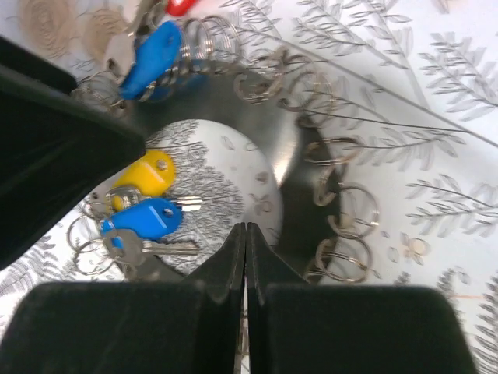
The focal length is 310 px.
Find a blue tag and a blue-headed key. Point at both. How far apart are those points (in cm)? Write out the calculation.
Blue tag: pixel (154, 218), depth ≈ 15.8 cm
Blue-headed key: pixel (158, 52), depth ≈ 13.1 cm
Gap in the image plane ≈ 7.4 cm
Depth gap = 15.8 - 13.1 = 2.7 cm
Total distance = sqrt(gap in the image plane^2 + depth gap^2) = sqrt(7.4^2 + 2.7^2) = 7.9 cm
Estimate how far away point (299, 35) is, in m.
0.127
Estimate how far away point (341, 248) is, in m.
0.141
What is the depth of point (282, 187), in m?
0.143
